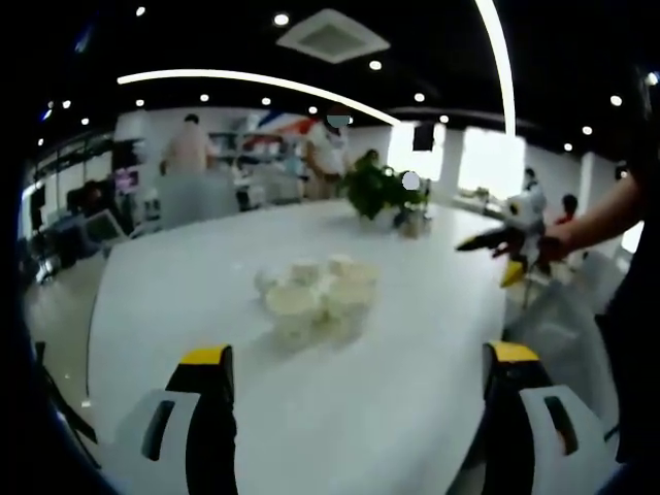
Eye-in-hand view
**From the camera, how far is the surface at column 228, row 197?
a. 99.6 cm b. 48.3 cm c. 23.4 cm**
a.

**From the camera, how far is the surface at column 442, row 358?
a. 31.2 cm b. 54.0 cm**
a.

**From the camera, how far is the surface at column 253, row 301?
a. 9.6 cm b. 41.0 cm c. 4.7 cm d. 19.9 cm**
b.

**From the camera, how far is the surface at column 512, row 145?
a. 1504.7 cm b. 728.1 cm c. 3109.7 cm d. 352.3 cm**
d.

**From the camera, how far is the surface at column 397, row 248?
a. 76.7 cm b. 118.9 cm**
a.

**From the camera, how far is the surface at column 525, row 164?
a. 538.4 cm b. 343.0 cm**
b.

